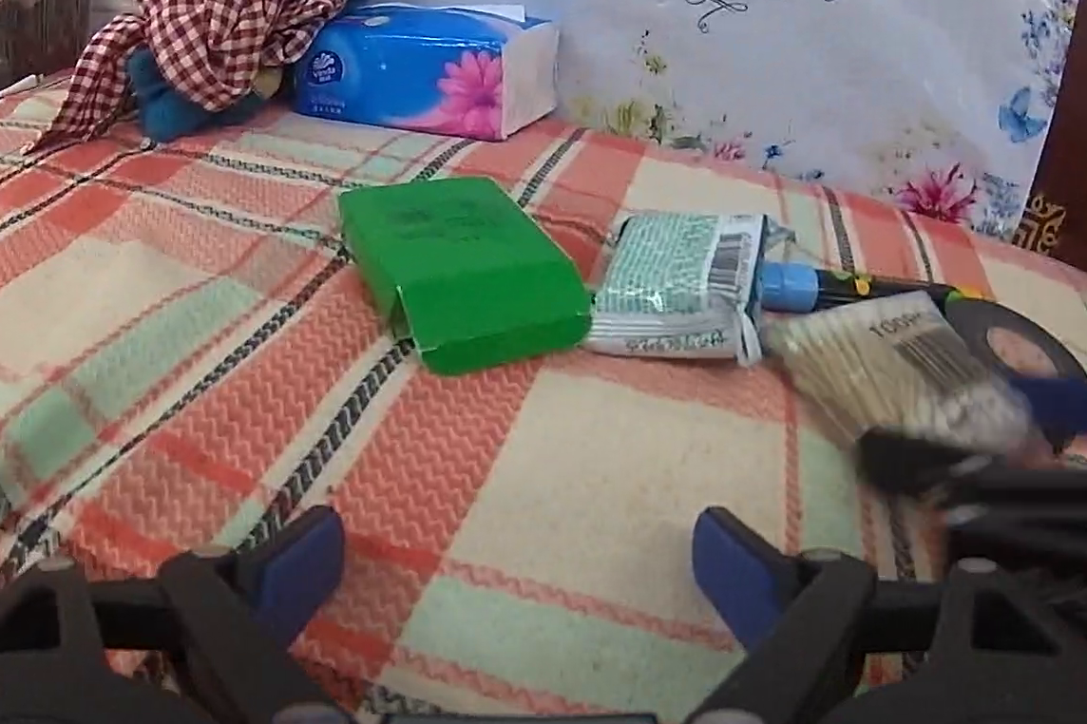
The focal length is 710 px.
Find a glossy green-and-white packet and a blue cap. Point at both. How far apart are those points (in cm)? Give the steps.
Glossy green-and-white packet: at (679, 286), depth: about 21.2 cm
Blue cap: at (788, 289), depth: about 24.9 cm
Offset across the image: about 5.1 cm
Depth offset = 24.9 - 21.2 = 3.7 cm
Total distance = sqrt(offset across the image^2 + depth offset^2) = sqrt(5.1^2 + 3.7^2) = 6.3 cm
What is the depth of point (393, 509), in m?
0.160
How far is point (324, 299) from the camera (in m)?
0.226
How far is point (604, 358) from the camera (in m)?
0.218
